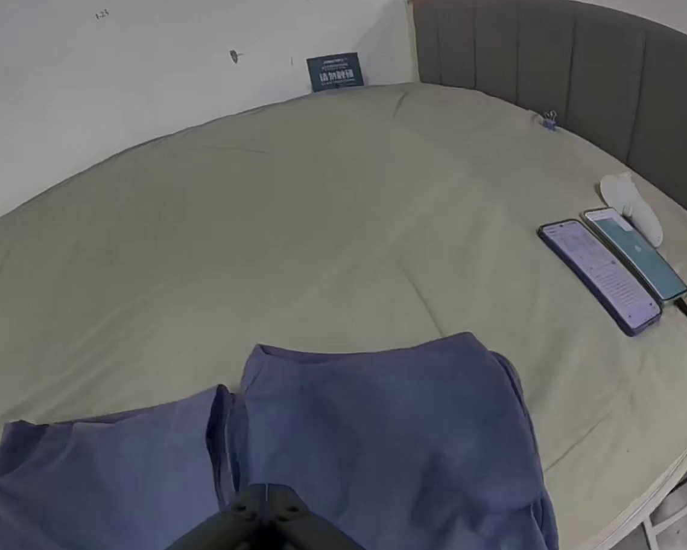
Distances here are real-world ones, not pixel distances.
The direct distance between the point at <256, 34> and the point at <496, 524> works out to 121.1 cm.
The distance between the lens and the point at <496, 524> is 13.0 cm.
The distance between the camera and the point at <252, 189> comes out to 48.4 cm.
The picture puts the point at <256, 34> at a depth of 90.2 cm.
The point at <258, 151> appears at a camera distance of 61.2 cm.
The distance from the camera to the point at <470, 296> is 30.3 cm.
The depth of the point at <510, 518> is 13.1 cm.
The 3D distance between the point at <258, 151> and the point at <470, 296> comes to 47.9 cm.
